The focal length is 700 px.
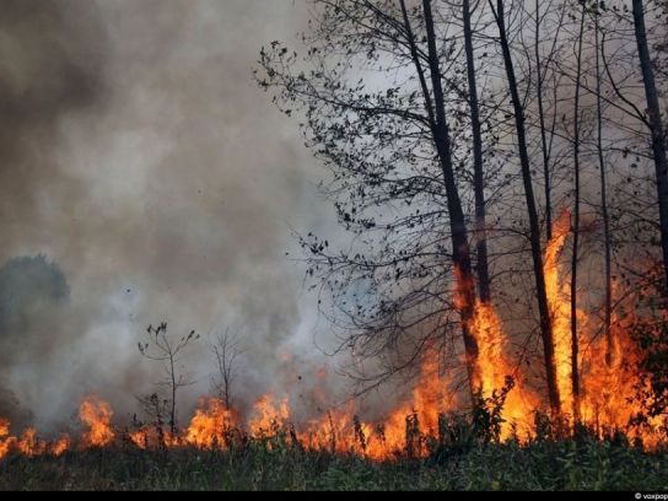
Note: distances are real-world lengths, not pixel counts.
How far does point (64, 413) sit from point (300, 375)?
9.91 m

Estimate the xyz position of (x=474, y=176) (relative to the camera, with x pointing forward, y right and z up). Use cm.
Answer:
(1581, 318, 168)

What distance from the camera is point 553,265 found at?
14.2 meters

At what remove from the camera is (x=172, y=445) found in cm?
1075

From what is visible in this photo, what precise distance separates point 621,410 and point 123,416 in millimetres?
18703

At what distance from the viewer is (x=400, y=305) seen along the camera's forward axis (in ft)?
45.4

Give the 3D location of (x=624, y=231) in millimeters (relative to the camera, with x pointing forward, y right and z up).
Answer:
(14014, 5792, 380)

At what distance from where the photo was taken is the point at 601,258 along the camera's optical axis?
21.1m

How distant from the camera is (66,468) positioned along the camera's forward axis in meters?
8.24

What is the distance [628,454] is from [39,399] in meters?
25.6

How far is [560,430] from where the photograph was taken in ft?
34.8

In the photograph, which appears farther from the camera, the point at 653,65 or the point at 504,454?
the point at 653,65

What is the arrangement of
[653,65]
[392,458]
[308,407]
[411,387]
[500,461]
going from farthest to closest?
1. [308,407]
2. [411,387]
3. [653,65]
4. [392,458]
5. [500,461]

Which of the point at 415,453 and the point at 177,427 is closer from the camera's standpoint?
the point at 415,453

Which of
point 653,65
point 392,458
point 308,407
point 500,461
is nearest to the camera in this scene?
point 500,461

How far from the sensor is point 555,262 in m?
14.3

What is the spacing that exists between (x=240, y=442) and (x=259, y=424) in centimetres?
619

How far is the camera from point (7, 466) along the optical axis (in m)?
8.32

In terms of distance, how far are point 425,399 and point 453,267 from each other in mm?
2911

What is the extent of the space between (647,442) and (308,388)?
13001 millimetres

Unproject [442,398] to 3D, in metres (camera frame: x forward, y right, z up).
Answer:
(15.08, 2.34, -3.19)

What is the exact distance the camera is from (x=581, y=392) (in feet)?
47.9
